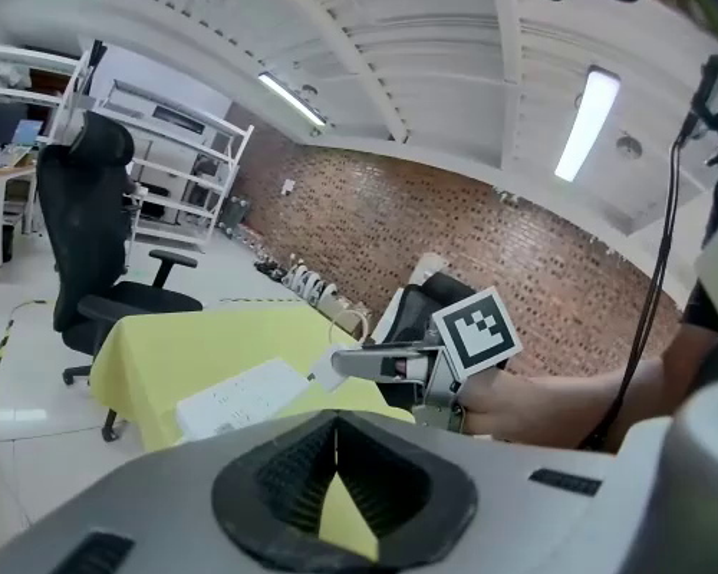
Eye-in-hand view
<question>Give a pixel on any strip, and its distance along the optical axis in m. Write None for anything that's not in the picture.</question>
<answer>(x=244, y=395), 0.27 metres</answer>
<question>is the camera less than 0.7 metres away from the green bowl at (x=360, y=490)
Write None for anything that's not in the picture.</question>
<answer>None</answer>
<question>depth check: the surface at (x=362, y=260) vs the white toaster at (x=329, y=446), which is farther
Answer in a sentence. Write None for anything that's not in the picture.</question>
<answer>None</answer>
